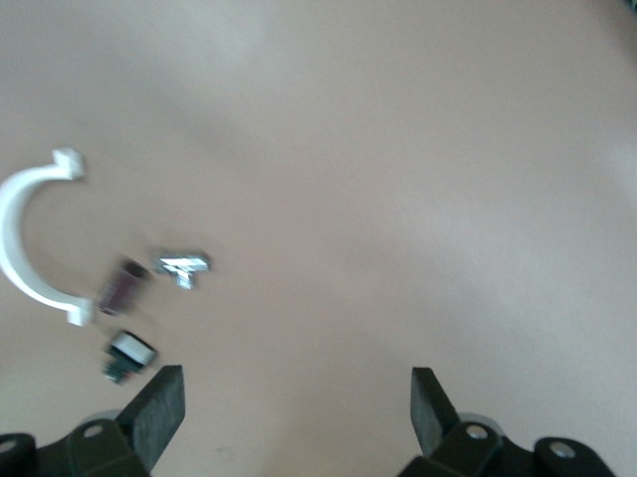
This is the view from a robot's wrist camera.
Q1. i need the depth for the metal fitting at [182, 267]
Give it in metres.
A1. It's about 0.432 m away.

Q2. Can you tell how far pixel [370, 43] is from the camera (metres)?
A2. 0.392 m from the camera.

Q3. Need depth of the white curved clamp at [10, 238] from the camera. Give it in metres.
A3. It's 0.438 m away.

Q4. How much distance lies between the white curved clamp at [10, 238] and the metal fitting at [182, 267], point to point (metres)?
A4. The distance is about 0.204 m.

